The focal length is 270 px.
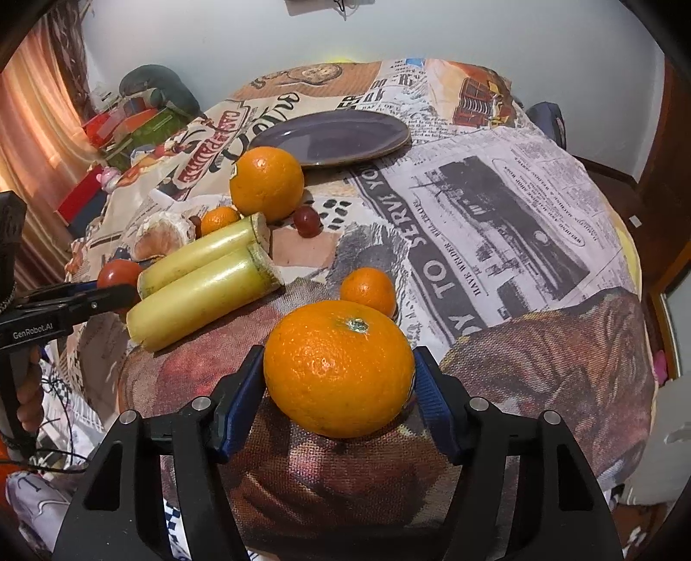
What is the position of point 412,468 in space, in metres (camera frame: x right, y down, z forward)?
(0.032, 0.078, 0.092)

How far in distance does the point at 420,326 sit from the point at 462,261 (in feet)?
0.193

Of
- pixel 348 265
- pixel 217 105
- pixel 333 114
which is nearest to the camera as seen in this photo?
pixel 348 265

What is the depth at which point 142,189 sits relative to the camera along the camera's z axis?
325mm

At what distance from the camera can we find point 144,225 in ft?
0.703

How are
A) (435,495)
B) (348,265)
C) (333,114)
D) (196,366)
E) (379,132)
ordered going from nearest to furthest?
(435,495)
(196,366)
(348,265)
(379,132)
(333,114)

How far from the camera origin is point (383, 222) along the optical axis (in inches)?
7.82

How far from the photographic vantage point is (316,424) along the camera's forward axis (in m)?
0.087

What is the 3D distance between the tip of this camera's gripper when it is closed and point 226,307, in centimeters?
7.8

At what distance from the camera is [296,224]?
196mm

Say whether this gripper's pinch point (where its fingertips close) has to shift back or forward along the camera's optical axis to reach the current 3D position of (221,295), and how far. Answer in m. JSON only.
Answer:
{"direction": "forward", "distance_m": 0.021}

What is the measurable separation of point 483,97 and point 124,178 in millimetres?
657

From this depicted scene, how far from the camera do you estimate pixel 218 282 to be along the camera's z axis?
0.150 meters

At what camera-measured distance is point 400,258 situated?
0.587 feet

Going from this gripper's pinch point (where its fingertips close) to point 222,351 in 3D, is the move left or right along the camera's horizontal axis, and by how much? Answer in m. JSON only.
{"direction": "left", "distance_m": 0.069}

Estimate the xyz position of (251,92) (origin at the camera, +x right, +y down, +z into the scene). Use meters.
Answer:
(-0.199, -0.443, 0.472)

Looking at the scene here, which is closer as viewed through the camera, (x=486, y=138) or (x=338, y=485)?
(x=338, y=485)

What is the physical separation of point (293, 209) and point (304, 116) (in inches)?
8.96

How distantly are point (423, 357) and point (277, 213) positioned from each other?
6.25 inches

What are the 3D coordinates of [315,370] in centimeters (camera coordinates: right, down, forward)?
(-0.7, 2.8, 8.7)

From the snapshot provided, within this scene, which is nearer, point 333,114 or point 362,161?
point 362,161

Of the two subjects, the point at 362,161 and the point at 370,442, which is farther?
the point at 362,161

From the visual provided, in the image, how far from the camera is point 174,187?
12.06 inches

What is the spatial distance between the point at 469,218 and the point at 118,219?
487 mm

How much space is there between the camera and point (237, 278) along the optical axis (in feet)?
0.497

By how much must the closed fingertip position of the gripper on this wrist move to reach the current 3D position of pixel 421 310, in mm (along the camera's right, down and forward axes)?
(49, -22, 25)

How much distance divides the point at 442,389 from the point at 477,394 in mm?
59
